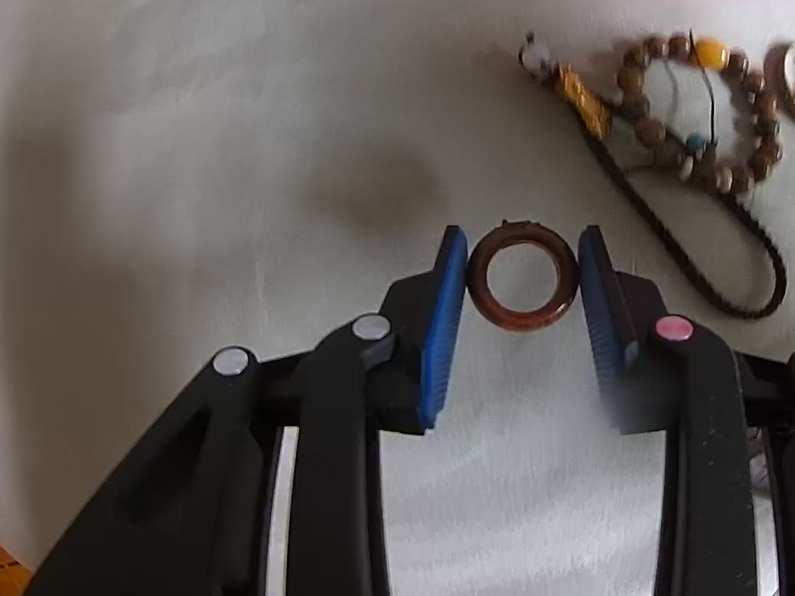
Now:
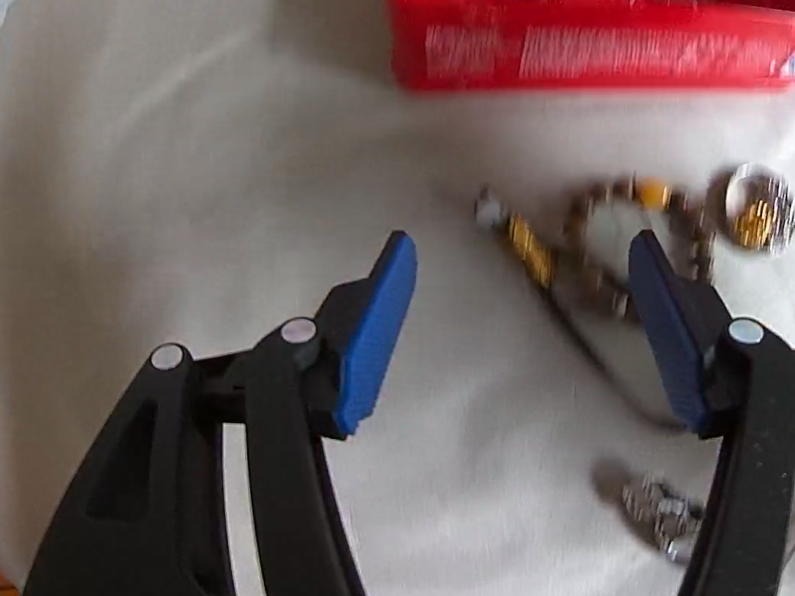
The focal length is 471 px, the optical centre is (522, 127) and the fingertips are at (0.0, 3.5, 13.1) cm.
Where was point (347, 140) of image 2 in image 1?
out of view
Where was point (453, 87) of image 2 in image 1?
out of view
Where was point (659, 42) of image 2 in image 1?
out of view
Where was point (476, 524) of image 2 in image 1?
[517, 440]
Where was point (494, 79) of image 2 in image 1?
out of view
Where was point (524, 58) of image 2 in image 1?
out of view
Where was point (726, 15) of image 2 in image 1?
out of view
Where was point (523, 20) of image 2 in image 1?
out of view
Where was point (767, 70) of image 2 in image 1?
out of view
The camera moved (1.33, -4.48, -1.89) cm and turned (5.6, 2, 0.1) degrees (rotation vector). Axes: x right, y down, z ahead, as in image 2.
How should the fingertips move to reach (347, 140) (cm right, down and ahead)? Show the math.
In image 1: out of view, so can't triangulate
Depth ≈ 21.6 cm
Right of the camera ≈ -8.4 cm
Down from the camera ≈ 0.6 cm
From the fingertips = (right, down, depth) - fingertips = (-8.4, 0.6, 21.6) - (0.0, 3.5, 13.1) = (-8.4, -2.9, 8.5) cm
Is that point where the fingertips would close? no
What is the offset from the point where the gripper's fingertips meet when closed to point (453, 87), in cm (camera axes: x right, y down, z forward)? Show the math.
In image 1: out of view, so can't triangulate
Depth ≈ 22.9 cm
Right of the camera = (x - centre x) × depth / focal length = (453 - 522) × 22.9 / 471 = -3.4 cm
Down from the camera = (y - centre y) × depth / focal length = (87 - 127) × 22.9 / 471 = -1.9 cm
From the fingertips = (right, down, depth) - fingertips = (-3.4, -1.9, 22.9) - (0.0, 3.5, 13.1) = (-3.4, -5.4, 9.8) cm
Is that point where the fingertips would close? no
